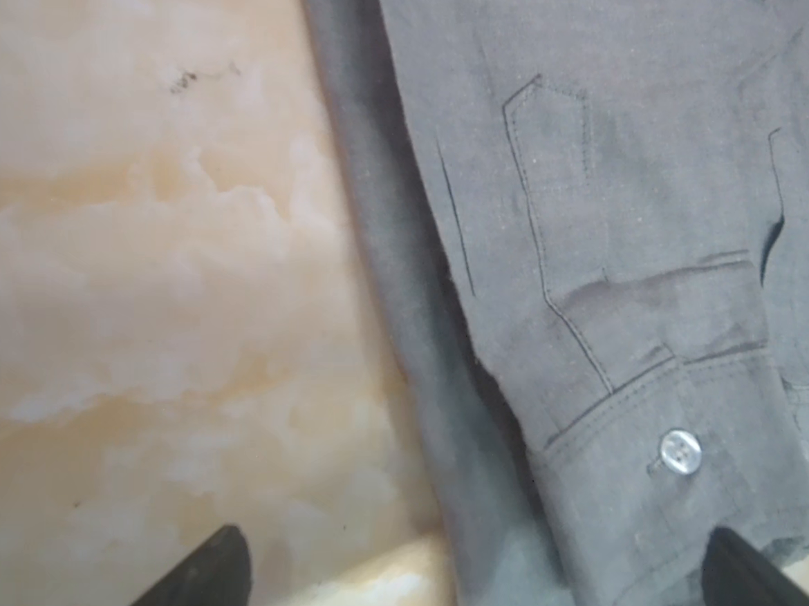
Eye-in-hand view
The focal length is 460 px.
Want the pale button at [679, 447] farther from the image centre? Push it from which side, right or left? Left.
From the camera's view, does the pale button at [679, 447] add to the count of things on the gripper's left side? No.
